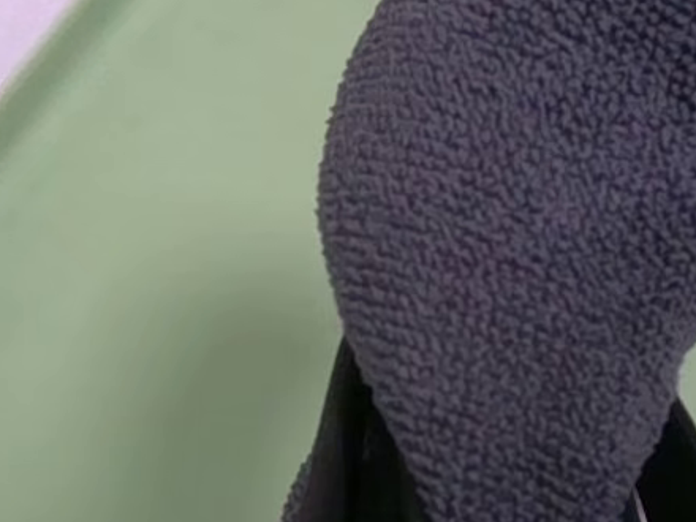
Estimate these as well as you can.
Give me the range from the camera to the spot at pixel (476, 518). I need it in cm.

~8.8 cm

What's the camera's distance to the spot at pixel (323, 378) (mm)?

~260 mm

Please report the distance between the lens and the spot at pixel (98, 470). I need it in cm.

~26.3 cm

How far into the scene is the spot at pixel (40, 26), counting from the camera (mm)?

~304 mm

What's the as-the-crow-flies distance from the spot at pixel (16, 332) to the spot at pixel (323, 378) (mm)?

~84 mm

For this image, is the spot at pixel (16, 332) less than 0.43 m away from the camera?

Yep

